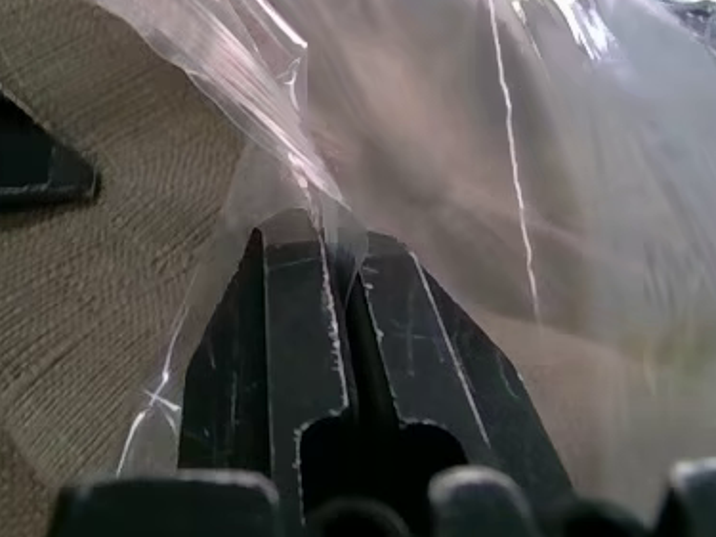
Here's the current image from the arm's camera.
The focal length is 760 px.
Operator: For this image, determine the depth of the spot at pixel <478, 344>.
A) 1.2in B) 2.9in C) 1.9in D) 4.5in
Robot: B)
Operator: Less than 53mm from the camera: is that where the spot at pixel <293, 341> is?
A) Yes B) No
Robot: B)
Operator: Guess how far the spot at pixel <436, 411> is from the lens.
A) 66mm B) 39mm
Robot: A)
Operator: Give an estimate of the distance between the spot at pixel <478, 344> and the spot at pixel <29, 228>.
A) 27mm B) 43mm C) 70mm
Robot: C)
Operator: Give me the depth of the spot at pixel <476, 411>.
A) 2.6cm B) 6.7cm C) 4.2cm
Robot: B)
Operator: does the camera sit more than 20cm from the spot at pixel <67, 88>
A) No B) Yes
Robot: A)
